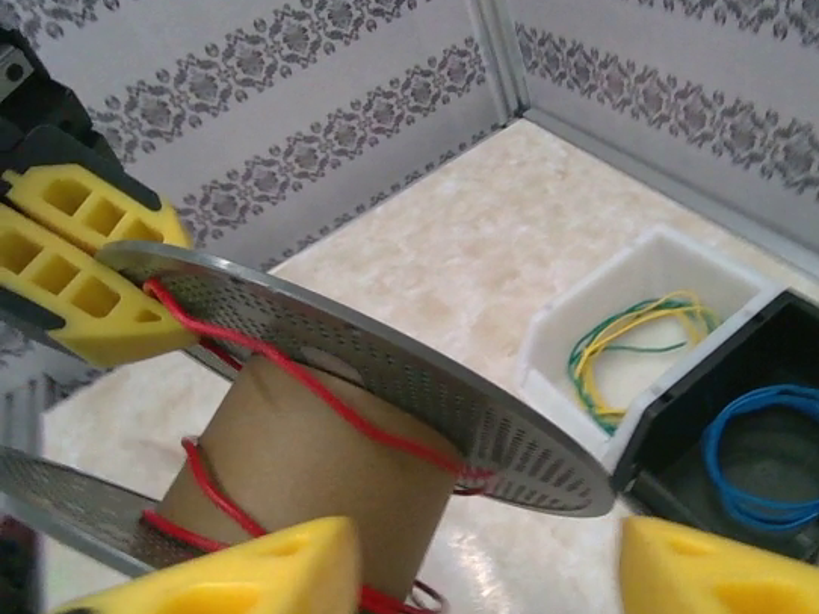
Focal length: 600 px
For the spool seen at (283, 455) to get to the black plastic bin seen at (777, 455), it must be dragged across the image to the right.
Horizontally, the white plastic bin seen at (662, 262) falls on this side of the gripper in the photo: right
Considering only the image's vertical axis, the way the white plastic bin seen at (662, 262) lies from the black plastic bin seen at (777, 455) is up.
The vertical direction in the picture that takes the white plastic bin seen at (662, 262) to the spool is down.
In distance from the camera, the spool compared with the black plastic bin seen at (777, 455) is closer.
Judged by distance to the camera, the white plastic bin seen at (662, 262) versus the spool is farther.
